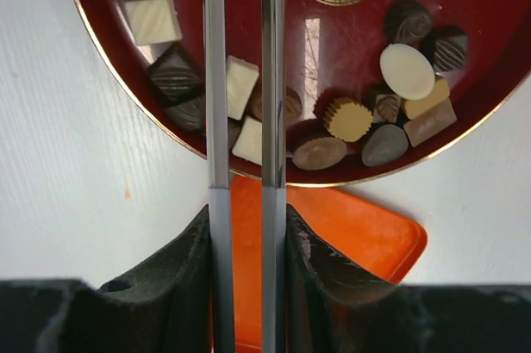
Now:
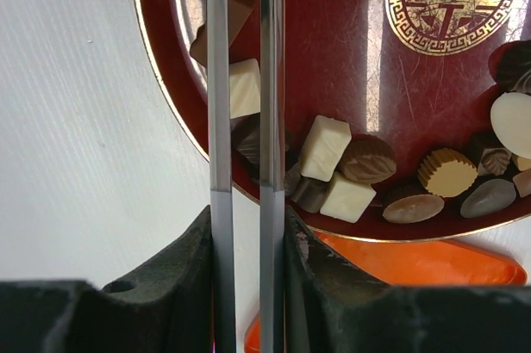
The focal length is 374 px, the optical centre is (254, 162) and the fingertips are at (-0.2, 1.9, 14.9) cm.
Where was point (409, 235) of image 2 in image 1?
[316, 181]
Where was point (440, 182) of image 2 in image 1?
[340, 124]
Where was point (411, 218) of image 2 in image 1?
[318, 163]
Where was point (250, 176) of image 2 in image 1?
[161, 106]
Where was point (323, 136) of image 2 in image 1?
[233, 70]
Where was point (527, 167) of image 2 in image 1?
[415, 115]
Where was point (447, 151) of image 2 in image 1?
[347, 97]
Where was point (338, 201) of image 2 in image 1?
[248, 141]
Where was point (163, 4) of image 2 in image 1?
out of view
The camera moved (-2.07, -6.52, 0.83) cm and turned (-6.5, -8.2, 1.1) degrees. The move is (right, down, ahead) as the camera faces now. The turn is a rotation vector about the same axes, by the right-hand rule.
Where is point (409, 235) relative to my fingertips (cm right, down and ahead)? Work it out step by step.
Same point in image 1: (316, 181)
Lens distortion: small
Without the rotation = (316, 181) rotated by (6.5, 8.2, -1.1) degrees = (373, 137)
Shift in y = 137 - 235 = -98 px
Pixels from centre = 137 - 162 = -25 px
Depth = (focal length * move down - pixels from centre * move ahead) / shift = (374 * (-6.52) - (-25) * 0.83) / (-98) = (-2438.48 - (-20.75)) / (-98) = -2417.73 / (-98) = 24.7 cm
Right of the camera ~ 10.4 cm
Down from the camera ~ 4.8 cm
From the fingertips = (right, down, depth) - fingertips = (10.4, 4.8, 24.7) - (-0.2, 1.9, 14.9) = (10.6, 2.9, 9.8) cm
Would closing now pinch that exact spot? no
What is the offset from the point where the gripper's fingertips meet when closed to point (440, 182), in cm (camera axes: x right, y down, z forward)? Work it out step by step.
Same point in image 1: (340, 124)
Lens distortion: small
Without the rotation = (340, 124) rotated by (6.5, 8.2, -1.1) degrees = (400, 75)
Shift in y = 75 - 182 = -107 px
Pixels from centre = 75 - 162 = -87 px
Depth = (focal length * move down - pixels from centre * move ahead) / shift = (374 * (-6.52) - (-87) * 0.83) / (-107) = (-2438.48 - (-72.21)) / (-107) = -2366.27 / (-107) = 22.1 cm
Right of the camera = (x - centre x) * depth / focal length = (440 - 254) * 22.1 / 374 = 11.0 cm
Down from the camera = (y - centre y) * depth / focal length = (182 - 162) * 22.1 / 374 = 1.2 cm
From the fingertips = (right, down, depth) - fingertips = (11.0, 1.2, 22.1) - (-0.2, 1.9, 14.9) = (11.2, -0.7, 7.2) cm
Would closing now pinch that exact spot? no
